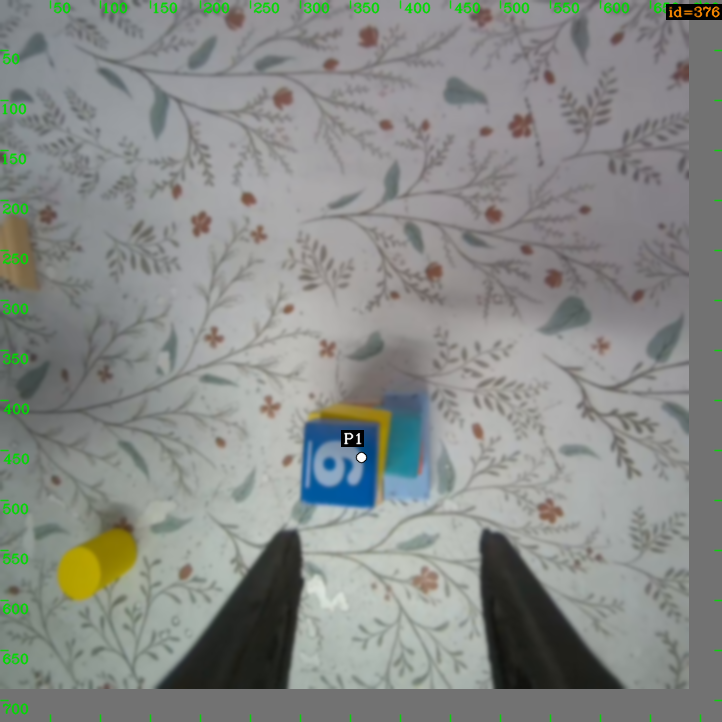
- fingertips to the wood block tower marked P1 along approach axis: 5.3 centimeters.
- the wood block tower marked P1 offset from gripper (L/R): 0.9 centimeters to the left.
